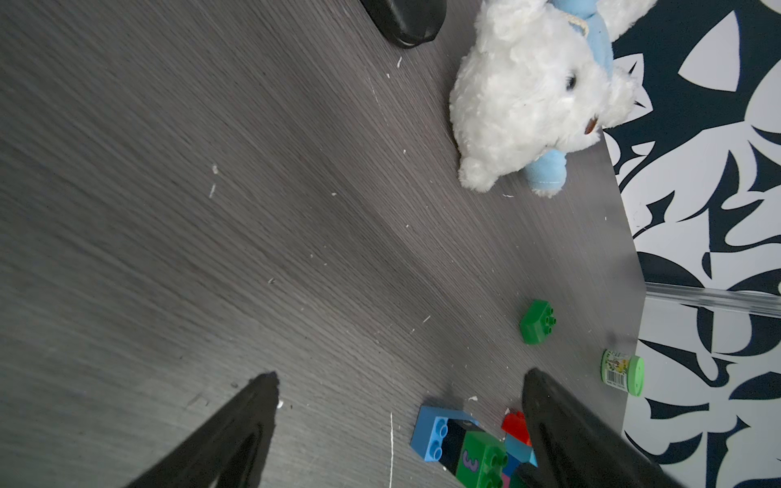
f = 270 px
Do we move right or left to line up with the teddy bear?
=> Right.
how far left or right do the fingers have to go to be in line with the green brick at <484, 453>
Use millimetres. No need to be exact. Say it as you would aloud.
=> Right by sixty-four millimetres.
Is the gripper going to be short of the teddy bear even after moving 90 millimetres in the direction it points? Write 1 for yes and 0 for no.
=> 1
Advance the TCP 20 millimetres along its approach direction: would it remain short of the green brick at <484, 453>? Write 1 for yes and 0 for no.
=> 1
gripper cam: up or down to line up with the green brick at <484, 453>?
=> Down.
